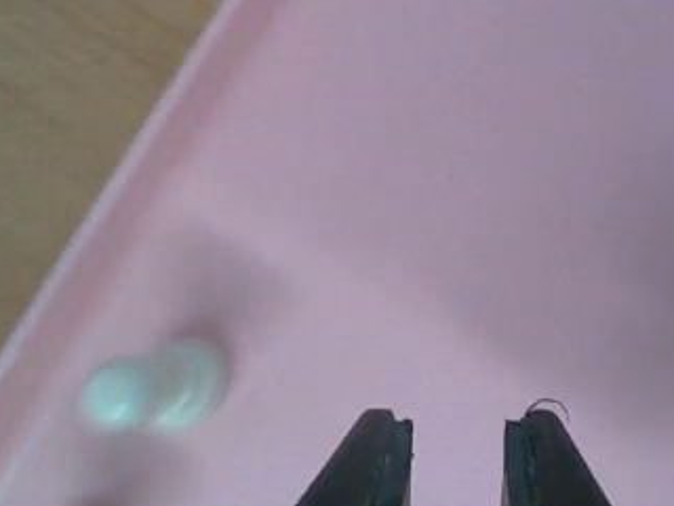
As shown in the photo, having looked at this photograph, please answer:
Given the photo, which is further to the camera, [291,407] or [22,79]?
[22,79]

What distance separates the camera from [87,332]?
167 millimetres

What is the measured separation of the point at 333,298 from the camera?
15.7 centimetres

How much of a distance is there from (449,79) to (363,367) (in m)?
0.06

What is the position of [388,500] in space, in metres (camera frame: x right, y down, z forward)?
(0.005, 0.021, 0.075)

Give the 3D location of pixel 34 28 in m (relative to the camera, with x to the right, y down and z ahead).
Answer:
(-0.064, -0.048, 0.182)

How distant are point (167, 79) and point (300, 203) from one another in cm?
4.0

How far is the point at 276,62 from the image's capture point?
164 millimetres

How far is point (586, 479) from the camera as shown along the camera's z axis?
0.07 m

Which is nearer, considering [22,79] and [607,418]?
[607,418]

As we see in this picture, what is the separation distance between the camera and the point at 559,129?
14.8 cm

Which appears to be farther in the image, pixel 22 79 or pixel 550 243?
pixel 22 79

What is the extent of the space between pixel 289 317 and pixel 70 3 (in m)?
0.08

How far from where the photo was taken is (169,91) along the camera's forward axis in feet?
0.52

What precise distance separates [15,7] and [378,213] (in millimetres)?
93

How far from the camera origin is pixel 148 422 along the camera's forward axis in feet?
0.54

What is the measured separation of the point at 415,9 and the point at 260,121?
0.123ft

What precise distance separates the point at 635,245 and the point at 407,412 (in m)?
0.05

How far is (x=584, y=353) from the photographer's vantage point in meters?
0.14

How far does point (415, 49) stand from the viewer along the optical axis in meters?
0.16

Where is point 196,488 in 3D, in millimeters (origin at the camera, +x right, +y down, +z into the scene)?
(-25, 42, 160)
